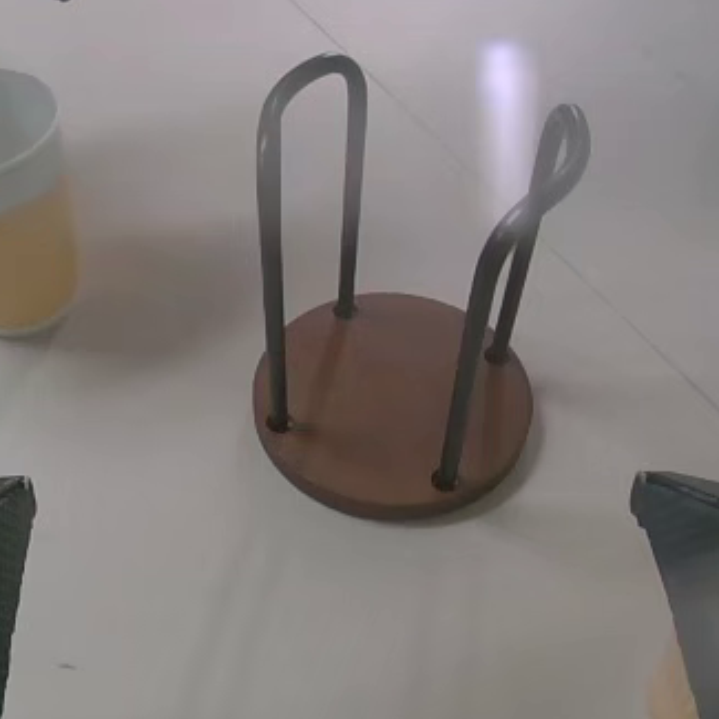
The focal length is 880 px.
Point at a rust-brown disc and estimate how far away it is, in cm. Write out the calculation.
Location: (374, 372)
Edge pixels: (255, 407), (532, 407)
Apparent span = 532 − 255 = 277 px
Real span ≈ 10.4 cm
Distance = focal length × real span ÷ apparent span = 880 × 10.4 ÷ 277 = 33.0 cm
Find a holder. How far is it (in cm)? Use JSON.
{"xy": [368, 439], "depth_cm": 32.0}
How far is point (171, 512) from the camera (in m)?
0.309
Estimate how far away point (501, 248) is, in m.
0.247
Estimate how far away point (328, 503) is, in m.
0.308
